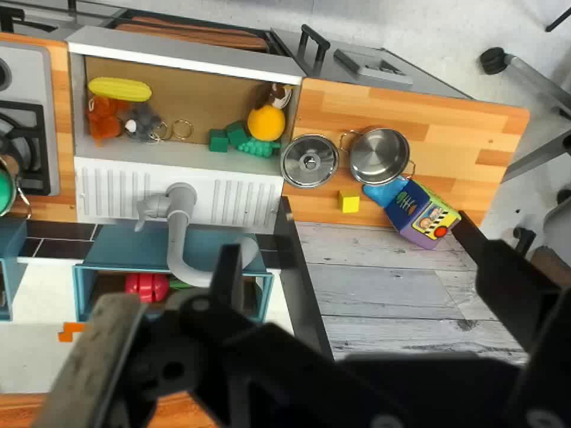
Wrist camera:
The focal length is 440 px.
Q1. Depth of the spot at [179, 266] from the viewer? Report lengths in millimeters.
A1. About 536mm

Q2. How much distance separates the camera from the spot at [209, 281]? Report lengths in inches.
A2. About 20.9in

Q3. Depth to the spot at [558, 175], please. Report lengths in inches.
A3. About 62.7in

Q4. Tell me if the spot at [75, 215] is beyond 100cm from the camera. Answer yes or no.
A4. No

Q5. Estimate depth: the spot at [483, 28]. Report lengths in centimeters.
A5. About 132.2cm

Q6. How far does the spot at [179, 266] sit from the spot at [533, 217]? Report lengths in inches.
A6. About 62.5in

